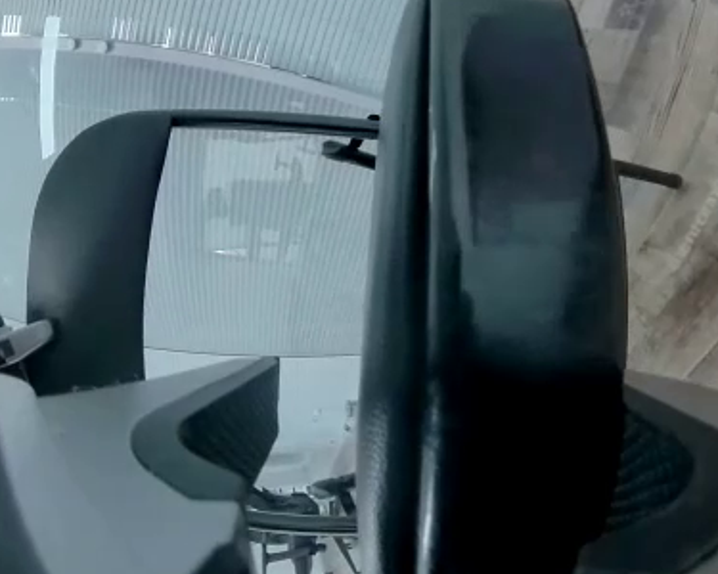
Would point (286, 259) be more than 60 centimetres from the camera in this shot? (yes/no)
Yes
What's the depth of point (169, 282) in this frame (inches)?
I'd say 40.6 inches.
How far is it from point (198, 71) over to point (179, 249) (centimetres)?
Close to 56.8 centimetres.
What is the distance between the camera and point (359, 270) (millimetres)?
The depth is 1154 millimetres.
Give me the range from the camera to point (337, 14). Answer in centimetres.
54.6 centimetres or so.
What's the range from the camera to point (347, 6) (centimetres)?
Roughly 53.4 centimetres from the viewpoint.
